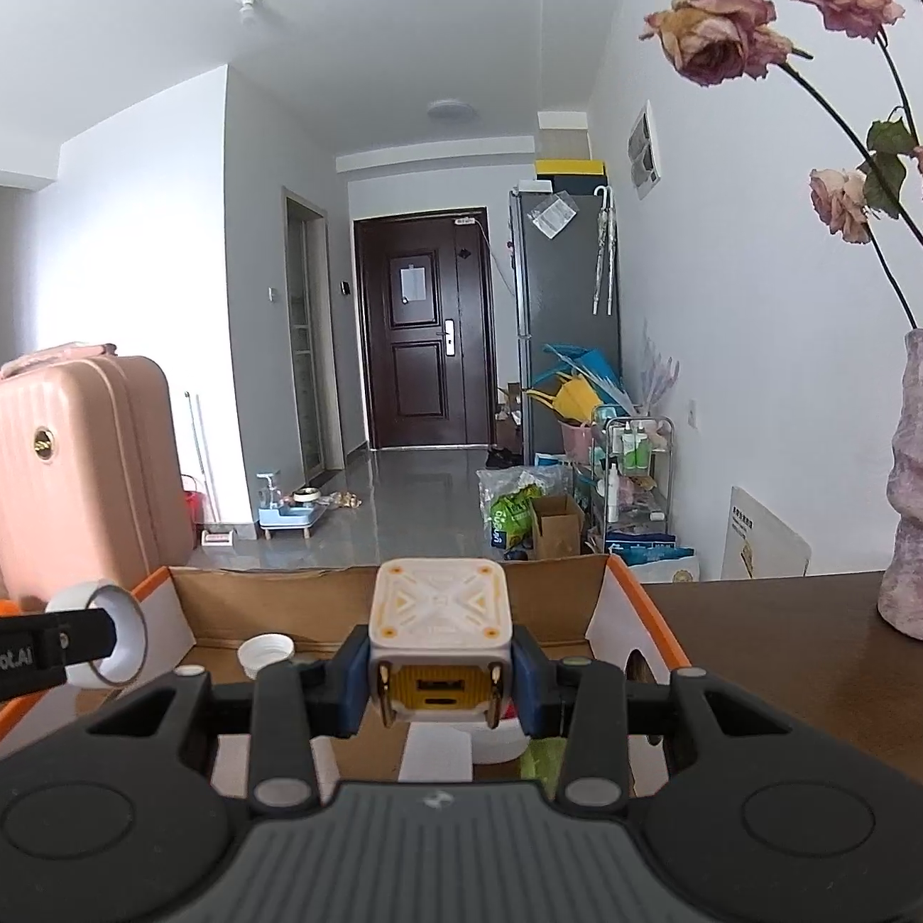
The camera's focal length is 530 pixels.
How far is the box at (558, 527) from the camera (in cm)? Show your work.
True size ≈ 20.1 cm
Edges: (533, 529), (582, 526)
Size in the image = √((582 − 533)² + (529 − 526)²) = 49 px
Depth = focal length × true size / size in the image = 530 × 20.1 / 49 = 217.4 cm
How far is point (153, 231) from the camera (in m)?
2.26
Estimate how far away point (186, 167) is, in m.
2.13
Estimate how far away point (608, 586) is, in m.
0.33
